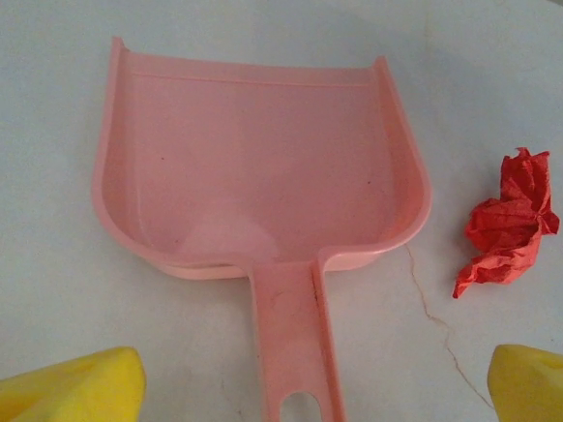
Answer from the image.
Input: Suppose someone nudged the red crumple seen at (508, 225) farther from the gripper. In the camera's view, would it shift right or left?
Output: Right.
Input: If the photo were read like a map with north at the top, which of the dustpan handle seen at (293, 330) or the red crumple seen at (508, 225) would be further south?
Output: The dustpan handle.
